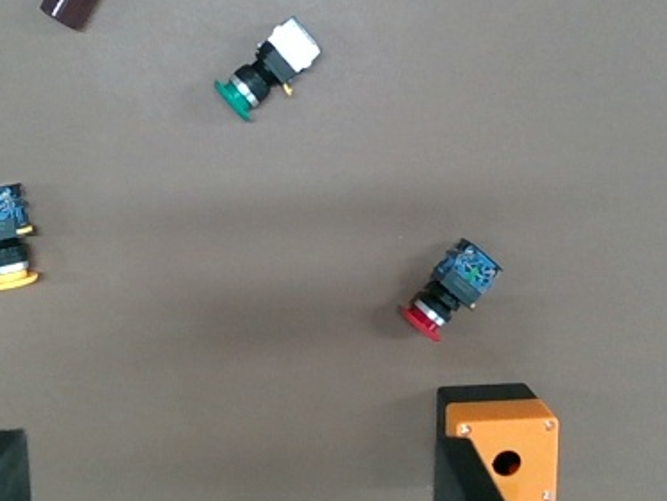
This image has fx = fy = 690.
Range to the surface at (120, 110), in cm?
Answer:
51.5 cm
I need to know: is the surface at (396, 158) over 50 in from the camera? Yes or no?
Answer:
no
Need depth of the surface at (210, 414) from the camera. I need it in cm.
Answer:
58.0 cm
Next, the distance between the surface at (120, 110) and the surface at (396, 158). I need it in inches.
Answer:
8.5 in
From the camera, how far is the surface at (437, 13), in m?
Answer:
0.520 m
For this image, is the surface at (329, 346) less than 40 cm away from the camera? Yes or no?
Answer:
no
